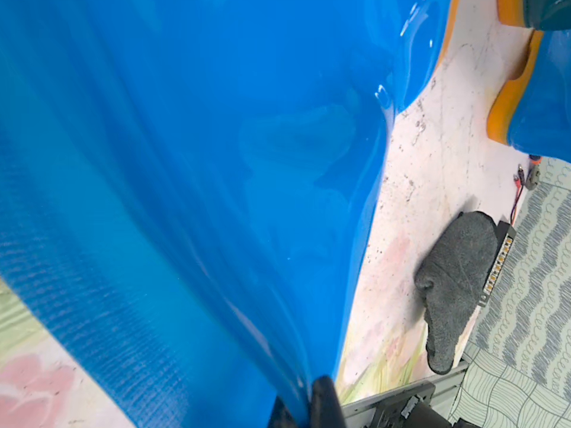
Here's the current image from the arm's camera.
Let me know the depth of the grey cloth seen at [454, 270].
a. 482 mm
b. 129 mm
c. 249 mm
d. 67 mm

a.

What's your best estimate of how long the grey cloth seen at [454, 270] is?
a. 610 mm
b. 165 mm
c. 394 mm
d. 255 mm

b.

